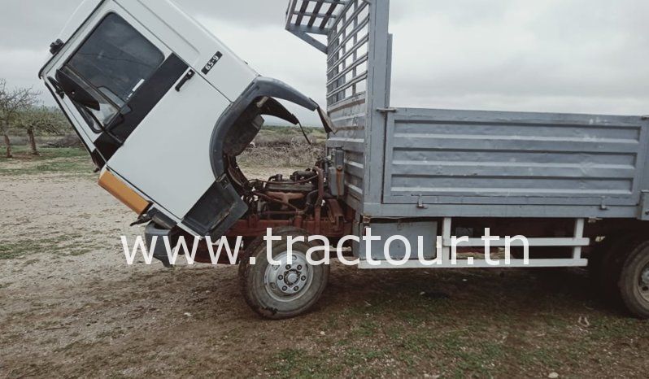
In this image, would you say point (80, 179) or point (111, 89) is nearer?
point (111, 89)

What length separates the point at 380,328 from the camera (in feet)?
13.3

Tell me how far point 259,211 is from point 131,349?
167 centimetres

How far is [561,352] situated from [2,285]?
19.1 feet

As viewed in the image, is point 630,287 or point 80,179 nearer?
point 630,287

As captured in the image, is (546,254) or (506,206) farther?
(546,254)

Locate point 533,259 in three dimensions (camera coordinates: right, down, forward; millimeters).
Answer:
(2217, 736, 4727)

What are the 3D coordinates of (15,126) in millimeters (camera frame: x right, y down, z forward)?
(-17641, -3593, 25453)

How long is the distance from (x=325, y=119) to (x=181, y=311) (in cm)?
238

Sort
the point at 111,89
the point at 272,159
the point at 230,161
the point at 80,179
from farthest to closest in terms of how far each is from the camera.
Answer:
the point at 272,159 → the point at 80,179 → the point at 230,161 → the point at 111,89

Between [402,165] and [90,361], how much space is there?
2.98 m

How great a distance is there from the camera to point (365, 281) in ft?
17.6

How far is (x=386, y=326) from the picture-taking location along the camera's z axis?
13.5ft

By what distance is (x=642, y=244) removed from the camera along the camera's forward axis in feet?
14.4

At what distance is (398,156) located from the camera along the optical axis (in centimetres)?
395

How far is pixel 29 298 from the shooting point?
4734 millimetres

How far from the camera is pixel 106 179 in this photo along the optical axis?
3807 millimetres

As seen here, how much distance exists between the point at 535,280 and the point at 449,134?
2778 mm

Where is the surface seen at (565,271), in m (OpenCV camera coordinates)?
(3.13, 1.06, 5.80)

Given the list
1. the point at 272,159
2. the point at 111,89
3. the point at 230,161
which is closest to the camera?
the point at 111,89

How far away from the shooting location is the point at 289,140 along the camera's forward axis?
22031 mm

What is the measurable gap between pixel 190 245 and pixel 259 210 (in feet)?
2.45

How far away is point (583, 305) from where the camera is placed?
4789mm
